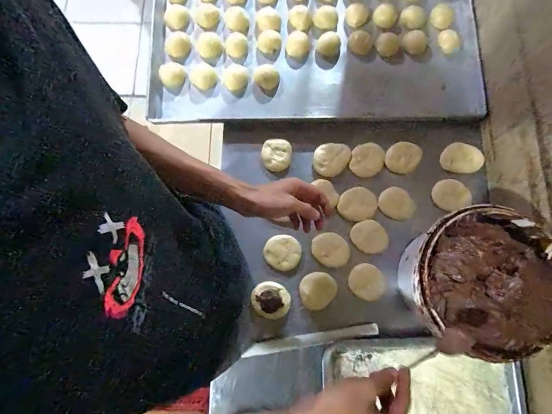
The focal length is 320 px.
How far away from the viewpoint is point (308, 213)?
1.573ft

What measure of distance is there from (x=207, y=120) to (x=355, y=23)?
0.416 metres

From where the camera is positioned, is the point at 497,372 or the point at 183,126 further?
the point at 183,126

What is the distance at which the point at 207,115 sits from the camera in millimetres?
693

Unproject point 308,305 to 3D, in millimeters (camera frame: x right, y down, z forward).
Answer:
(63, 187, 595)

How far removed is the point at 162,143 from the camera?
448mm

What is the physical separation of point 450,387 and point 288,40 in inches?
30.26

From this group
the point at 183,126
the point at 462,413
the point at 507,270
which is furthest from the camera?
the point at 183,126

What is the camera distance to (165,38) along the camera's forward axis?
73.7 centimetres

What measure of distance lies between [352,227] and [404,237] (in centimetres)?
10.6

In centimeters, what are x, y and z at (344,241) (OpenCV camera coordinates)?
(13.7, 6.9, 61.7)

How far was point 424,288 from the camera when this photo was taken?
45.3cm

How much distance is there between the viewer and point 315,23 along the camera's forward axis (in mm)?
721

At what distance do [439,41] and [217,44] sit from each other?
1.660ft

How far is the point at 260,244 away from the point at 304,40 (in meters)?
0.465

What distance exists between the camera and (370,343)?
0.561m

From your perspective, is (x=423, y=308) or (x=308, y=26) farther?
(x=308, y=26)

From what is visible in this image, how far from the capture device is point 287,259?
24.24 inches

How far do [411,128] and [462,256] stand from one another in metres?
0.325

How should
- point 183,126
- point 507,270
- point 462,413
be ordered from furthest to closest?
point 183,126 → point 462,413 → point 507,270

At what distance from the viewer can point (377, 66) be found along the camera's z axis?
70.9 cm

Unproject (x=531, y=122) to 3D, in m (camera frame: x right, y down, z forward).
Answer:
(0.452, -0.148, 0.525)

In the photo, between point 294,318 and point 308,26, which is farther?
point 308,26
